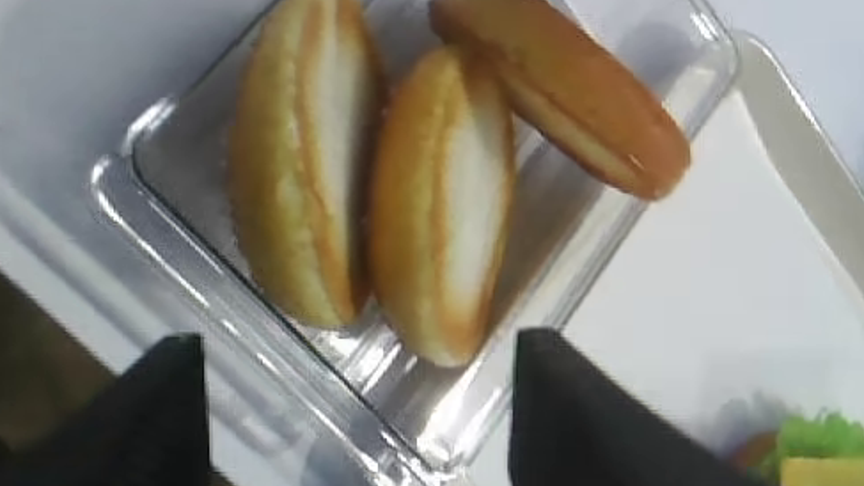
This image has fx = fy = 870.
1. sideways and vertical correction to aim the gripper at the top bun?
I'd say 5.6 cm right and 2.3 cm up.
2. After a 26 cm push forward along its pointing axis, is the end effector still shy of the top bun? Return a boolean.
False
